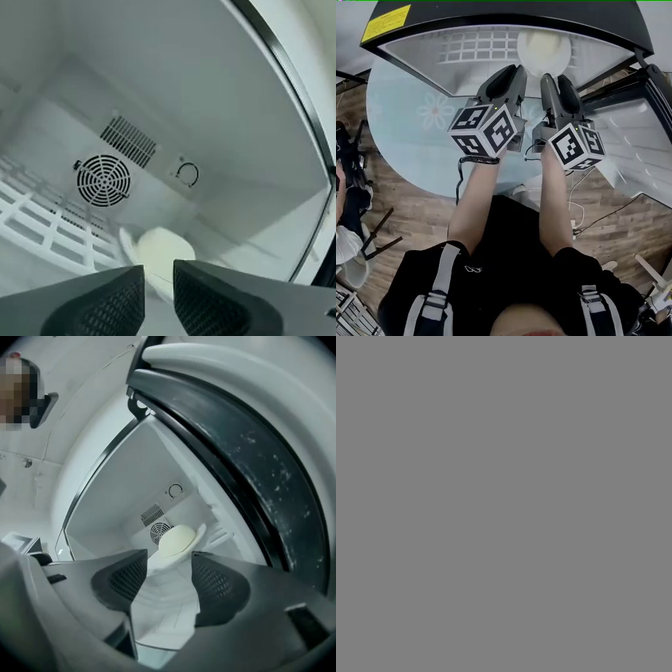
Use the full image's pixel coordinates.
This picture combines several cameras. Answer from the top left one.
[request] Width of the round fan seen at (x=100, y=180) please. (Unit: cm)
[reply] 8.2 cm
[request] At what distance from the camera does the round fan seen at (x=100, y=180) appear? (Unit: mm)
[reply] 257 mm
